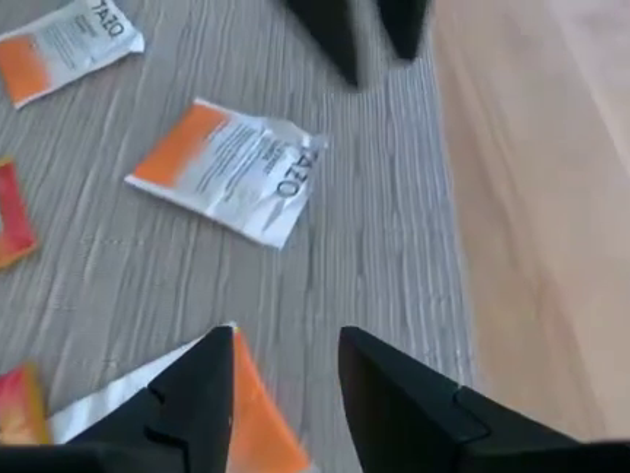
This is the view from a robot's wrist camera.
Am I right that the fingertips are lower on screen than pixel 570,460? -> no
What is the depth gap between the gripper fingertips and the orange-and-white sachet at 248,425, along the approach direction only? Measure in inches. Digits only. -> 1.7
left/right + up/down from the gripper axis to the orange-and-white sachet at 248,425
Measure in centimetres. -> left by 1.1, down by 5.8
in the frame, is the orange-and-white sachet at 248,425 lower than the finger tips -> yes
